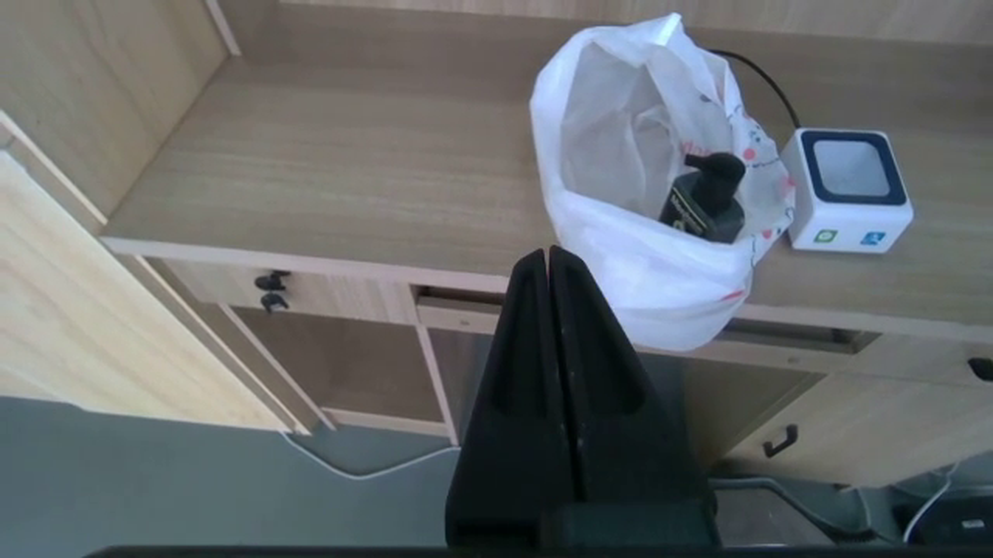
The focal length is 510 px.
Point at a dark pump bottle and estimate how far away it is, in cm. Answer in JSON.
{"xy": [702, 211], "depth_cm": 41.9}
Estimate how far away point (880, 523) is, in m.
1.004
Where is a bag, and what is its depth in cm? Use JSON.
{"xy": [636, 99], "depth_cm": 60.2}
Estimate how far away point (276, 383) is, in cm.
90.5
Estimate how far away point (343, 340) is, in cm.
108.4
